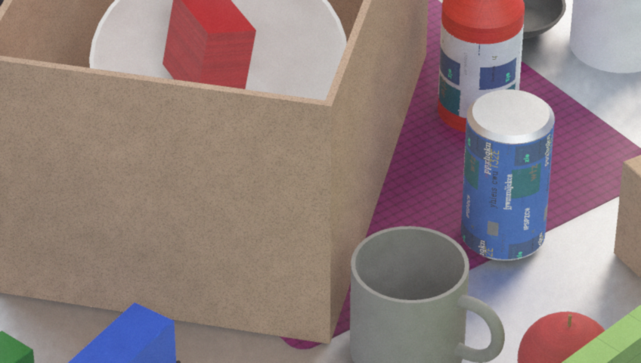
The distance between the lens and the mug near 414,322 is 1.7 m.
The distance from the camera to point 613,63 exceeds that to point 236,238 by 0.3 m.
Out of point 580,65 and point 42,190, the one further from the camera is point 580,65.
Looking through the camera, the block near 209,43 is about 1.8 m away.
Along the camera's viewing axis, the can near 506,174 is 1.8 m out.
